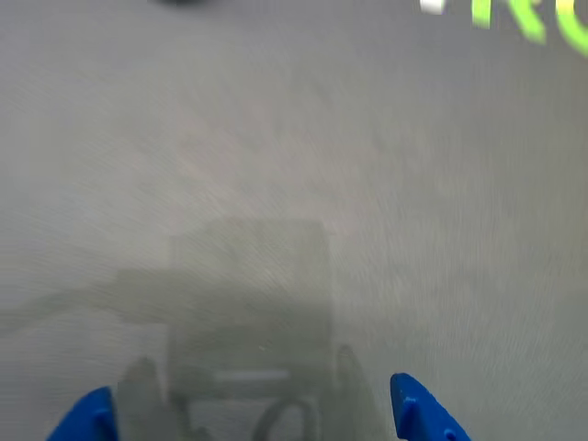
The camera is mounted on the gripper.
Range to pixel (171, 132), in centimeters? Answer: Approximately 12.6 centimeters.
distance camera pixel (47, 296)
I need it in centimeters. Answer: 11.1 centimeters.
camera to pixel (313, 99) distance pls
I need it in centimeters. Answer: Maybe 13.9 centimeters.
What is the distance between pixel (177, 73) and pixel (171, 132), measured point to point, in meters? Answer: Roughly 0.026 meters in a straight line.
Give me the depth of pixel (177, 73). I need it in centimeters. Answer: I'd say 13.1 centimeters.
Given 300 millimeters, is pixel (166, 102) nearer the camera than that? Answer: yes
